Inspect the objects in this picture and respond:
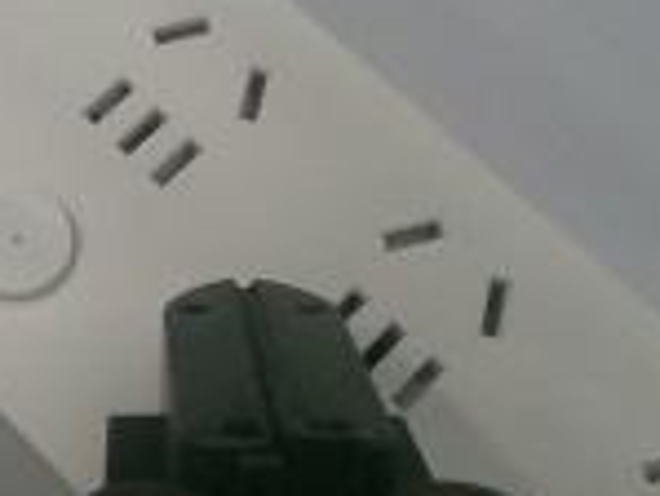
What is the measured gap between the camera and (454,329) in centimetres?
12.4

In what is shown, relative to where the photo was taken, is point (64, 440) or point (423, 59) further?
point (423, 59)

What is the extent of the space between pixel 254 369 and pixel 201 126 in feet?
0.17

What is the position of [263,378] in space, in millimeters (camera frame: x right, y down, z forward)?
(-6, 11, 83)

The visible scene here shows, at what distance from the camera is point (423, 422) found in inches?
4.72

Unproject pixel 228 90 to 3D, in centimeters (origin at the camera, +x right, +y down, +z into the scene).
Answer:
(-1.4, -2.1, 12.9)

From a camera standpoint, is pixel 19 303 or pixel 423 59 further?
pixel 423 59

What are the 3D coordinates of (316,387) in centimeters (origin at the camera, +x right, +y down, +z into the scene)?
(-0.1, 1.2, 8.1)

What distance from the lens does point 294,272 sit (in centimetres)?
12.3

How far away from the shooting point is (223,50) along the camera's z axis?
13.1 cm

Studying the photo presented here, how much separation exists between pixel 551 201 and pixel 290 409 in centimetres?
10.1

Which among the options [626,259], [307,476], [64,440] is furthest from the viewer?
[626,259]

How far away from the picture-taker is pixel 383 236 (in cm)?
12.7

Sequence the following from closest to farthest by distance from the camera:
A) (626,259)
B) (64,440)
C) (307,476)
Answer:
(307,476) → (64,440) → (626,259)

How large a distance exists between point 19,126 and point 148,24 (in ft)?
0.07

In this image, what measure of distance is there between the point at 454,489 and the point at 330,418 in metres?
0.01

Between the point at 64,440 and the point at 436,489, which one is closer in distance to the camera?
the point at 436,489

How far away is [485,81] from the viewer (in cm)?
17.3

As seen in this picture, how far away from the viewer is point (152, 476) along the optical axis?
8.3cm

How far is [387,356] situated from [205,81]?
0.142ft

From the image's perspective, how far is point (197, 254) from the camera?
122mm

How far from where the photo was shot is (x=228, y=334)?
88 millimetres
